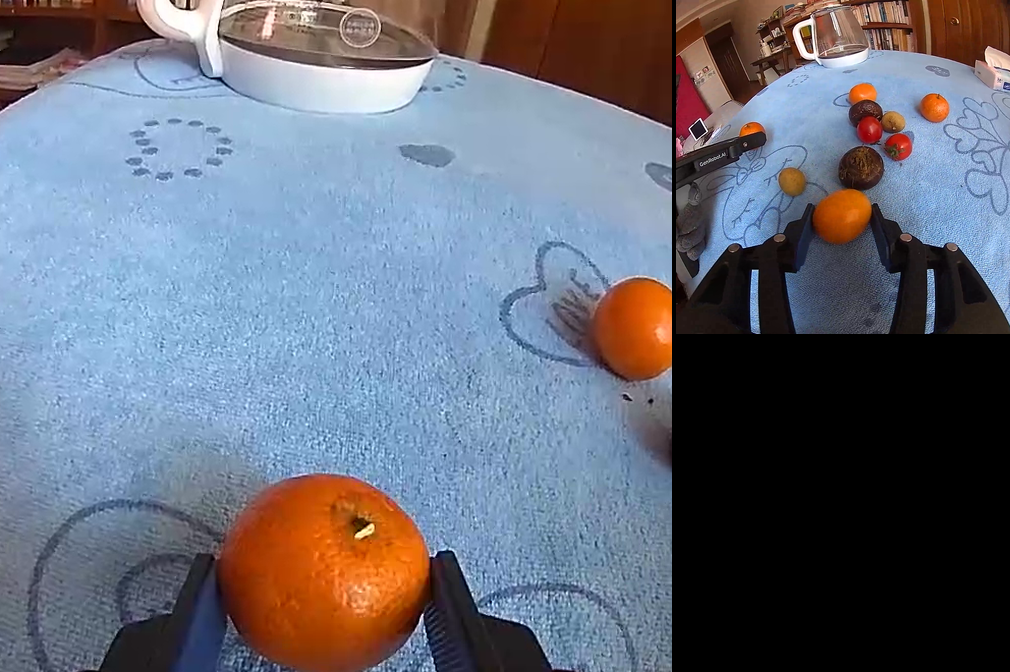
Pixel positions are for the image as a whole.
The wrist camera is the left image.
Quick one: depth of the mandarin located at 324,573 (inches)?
approx. 4.0 in

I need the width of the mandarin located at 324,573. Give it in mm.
approx. 38 mm

